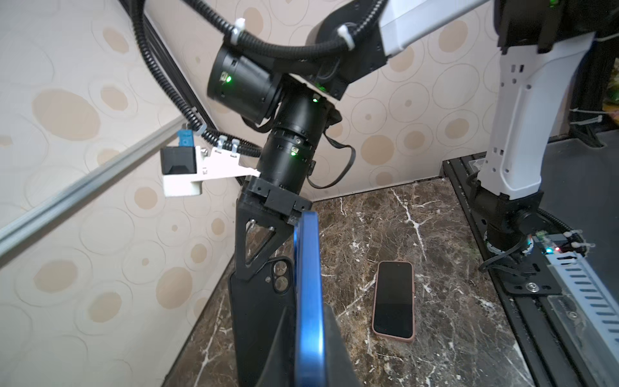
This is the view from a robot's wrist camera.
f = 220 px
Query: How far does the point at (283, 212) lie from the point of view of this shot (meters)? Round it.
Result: 0.21 m
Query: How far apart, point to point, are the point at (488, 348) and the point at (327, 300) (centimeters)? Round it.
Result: 29 cm
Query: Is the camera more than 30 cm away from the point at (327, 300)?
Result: yes
